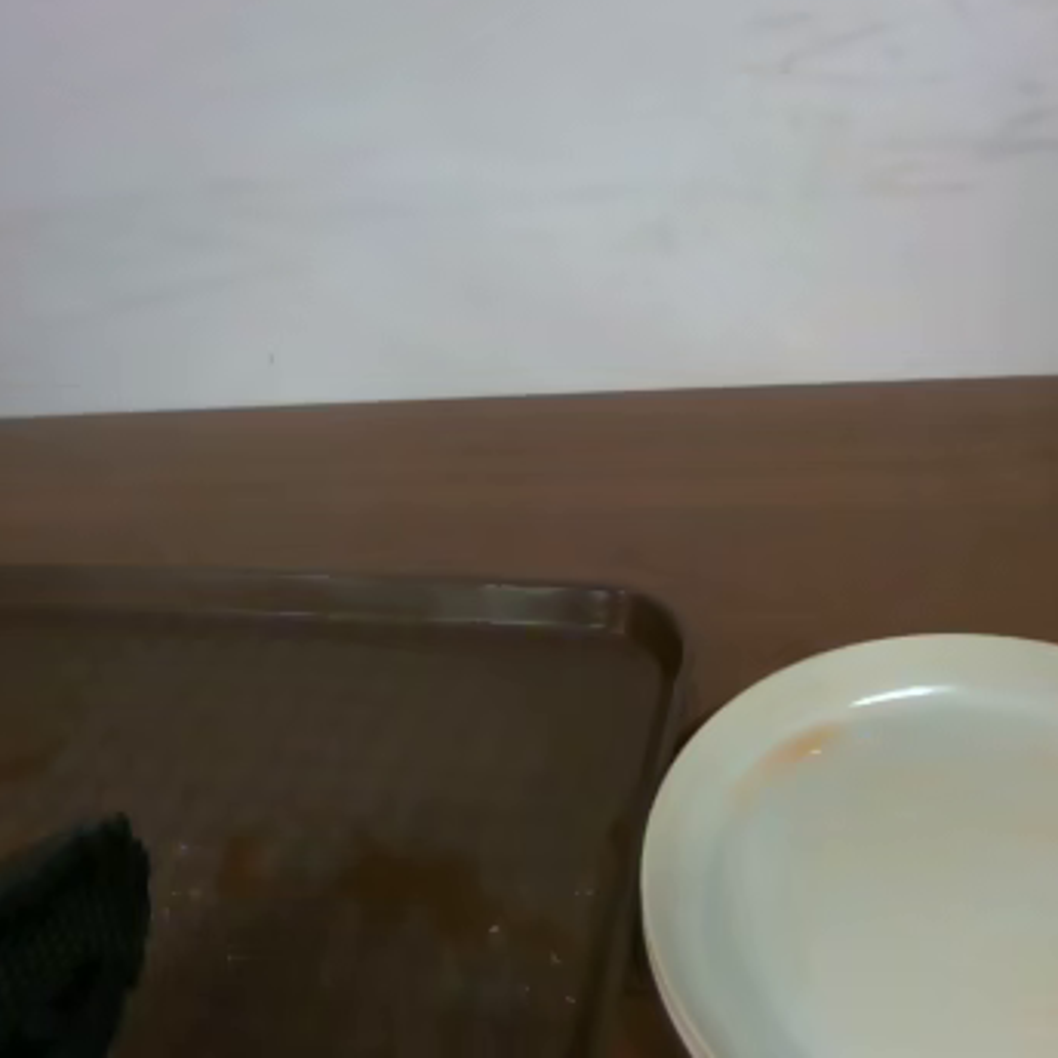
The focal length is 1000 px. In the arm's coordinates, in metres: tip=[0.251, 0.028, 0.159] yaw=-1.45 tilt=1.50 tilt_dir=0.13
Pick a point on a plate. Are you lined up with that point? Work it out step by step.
Plate: at (893, 798)
Going straight down, the gripper lands: below the picture
Gap right in the picture: about 0.069 m
Gap up in the picture: about 0.164 m
Picture right, in the arm's axes = (cos(yaw), sin(yaw)) = (cos(-1.45), sin(-1.45)) = (0.121, -0.993)
Picture up, in the arm's axes = (-sin(yaw), cos(yaw)) = (0.993, 0.121)
Move = gap right * picture right + gap up * picture up = 0.069 * (0.121, -0.993) + 0.164 * (0.993, 0.121) = (0.171, -0.049) m
Target = tip + move = (0.251, 0.028) + (0.171, -0.049) = (0.422, -0.021) m
Distance to move = sqrt(0.171^2 + (-0.049)^2) = 0.178 m
Lined up (within 0.02 m)? 0.178 >= 0.02, so no
